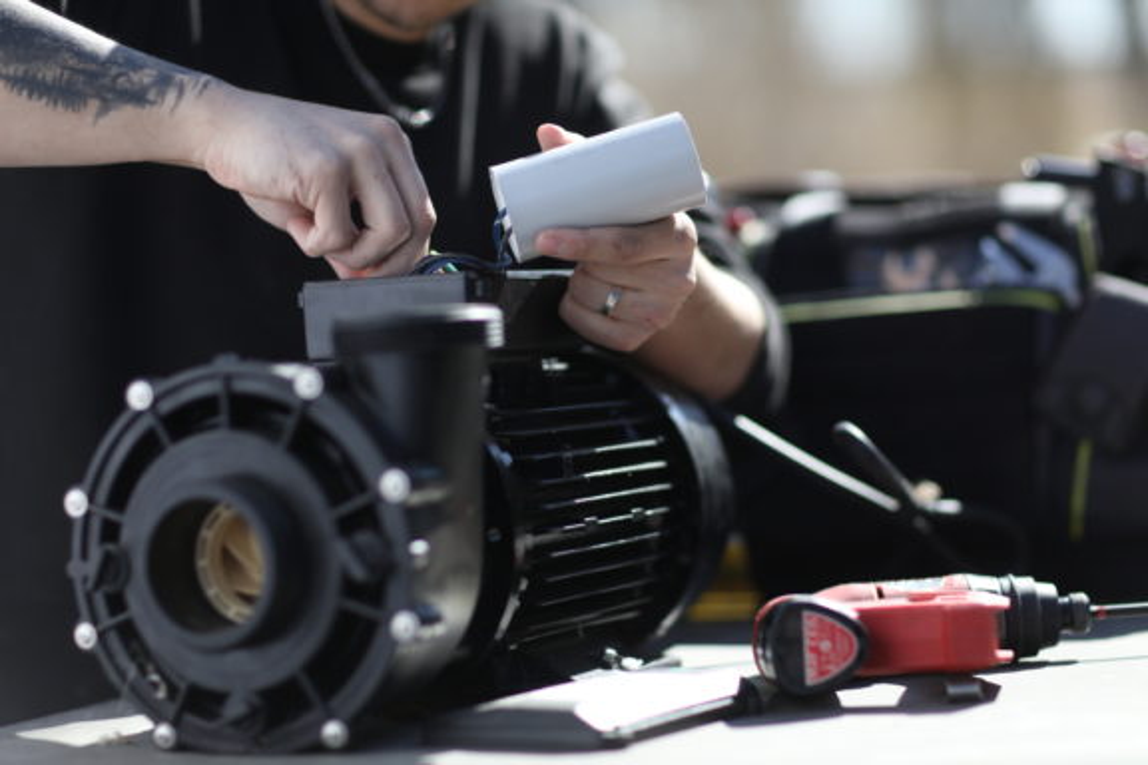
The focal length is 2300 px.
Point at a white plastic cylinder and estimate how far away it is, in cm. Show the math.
Position in the image: (600, 182)
Edges: (499, 208), (696, 158)
Apparent size = sqrt((696 - 499)**2 + (208 - 158)**2) = 203 px
Actual size ~ 11.4 cm
Depth = focal length * actual size / apparent size = 2300 * 11.4 / 203 = 129.2 cm
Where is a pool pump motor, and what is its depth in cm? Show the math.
Position in the image: (387, 518)
Edges: (76, 596), (716, 435)
Apparent size = sqrt((716 - 76)**2 + (596 - 435)**2) = 660 px
Actual size ~ 33.3 cm
Depth = focal length * actual size / apparent size = 2300 * 33.3 / 660 = 116.0 cm
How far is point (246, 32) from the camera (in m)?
1.737
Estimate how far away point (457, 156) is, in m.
1.825
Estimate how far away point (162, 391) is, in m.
1.169
